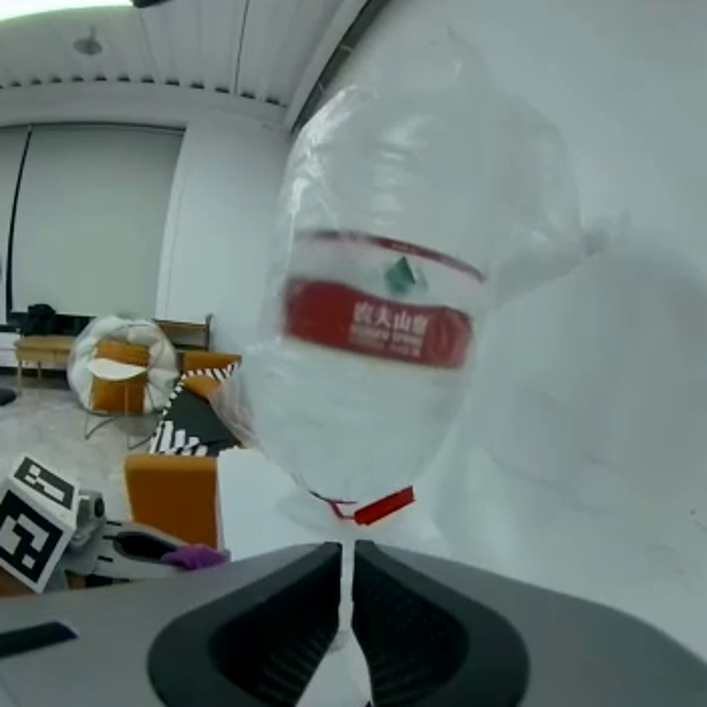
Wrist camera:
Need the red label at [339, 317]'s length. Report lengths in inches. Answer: close to 7.4in
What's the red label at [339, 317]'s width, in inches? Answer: 2.0in, roughly.
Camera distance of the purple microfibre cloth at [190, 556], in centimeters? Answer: The purple microfibre cloth at [190, 556] sits about 22.9cm away.
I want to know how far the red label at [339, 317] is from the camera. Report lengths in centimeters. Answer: Close to 26.1cm.
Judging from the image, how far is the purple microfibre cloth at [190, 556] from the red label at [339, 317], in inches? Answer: roughly 9.8in
